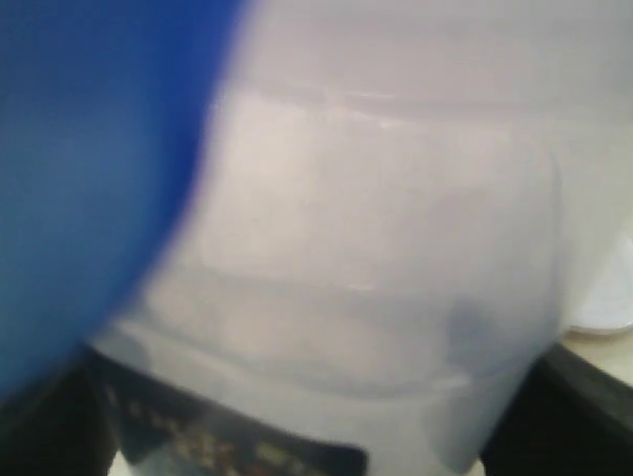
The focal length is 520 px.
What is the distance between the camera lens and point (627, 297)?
216 millimetres

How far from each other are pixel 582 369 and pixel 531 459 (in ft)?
0.060

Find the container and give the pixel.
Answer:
[373,248]

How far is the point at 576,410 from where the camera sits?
0.260 feet

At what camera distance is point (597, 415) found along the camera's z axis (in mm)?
76

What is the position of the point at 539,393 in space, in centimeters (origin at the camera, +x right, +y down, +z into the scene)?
(3.6, 2.5, 8.7)

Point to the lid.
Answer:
(69,175)

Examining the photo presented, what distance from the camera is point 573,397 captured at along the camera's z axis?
0.262 feet

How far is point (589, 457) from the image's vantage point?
7.8 cm

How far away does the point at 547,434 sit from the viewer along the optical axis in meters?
0.086

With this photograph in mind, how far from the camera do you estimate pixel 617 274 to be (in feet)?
0.743

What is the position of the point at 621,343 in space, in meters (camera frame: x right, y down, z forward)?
(0.114, 0.039, 0.200)

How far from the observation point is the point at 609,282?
0.729 ft
